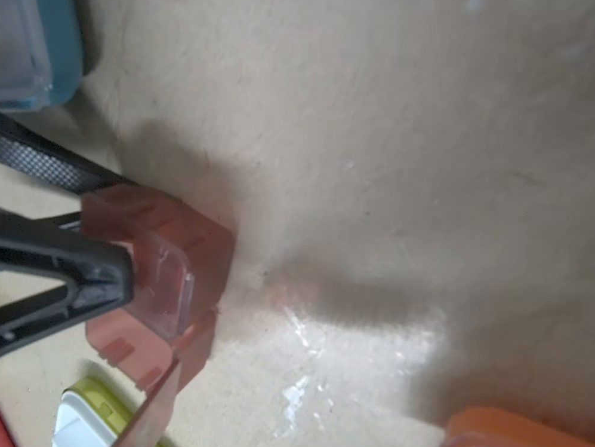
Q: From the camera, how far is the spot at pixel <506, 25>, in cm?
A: 7.6 cm.
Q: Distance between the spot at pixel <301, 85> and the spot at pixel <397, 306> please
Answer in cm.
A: 5.4 cm.
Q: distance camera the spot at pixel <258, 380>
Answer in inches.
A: 5.1 in.
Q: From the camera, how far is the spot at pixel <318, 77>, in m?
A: 0.093 m.
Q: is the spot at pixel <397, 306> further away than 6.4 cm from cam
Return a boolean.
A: True
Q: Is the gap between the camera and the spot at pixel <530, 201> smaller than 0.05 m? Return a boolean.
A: False
